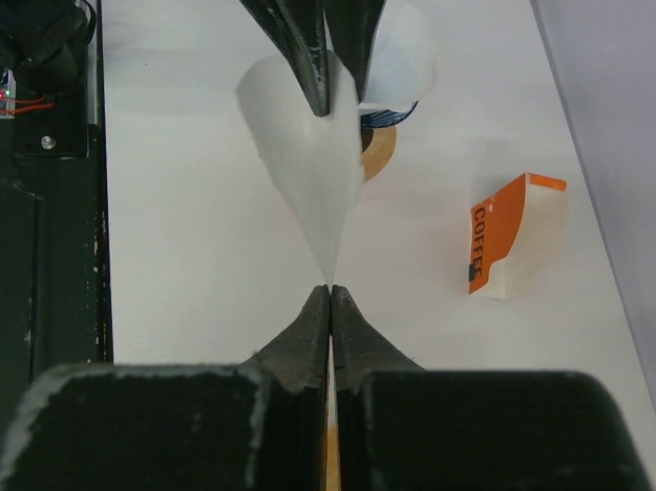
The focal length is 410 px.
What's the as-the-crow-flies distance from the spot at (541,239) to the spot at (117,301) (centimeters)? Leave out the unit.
48
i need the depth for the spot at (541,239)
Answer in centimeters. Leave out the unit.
46
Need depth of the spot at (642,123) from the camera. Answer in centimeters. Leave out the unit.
57
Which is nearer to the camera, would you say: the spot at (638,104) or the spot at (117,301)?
spot at (117,301)
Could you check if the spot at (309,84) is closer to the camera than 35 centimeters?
Yes
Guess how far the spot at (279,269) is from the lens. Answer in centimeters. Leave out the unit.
50
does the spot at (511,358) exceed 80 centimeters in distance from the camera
No
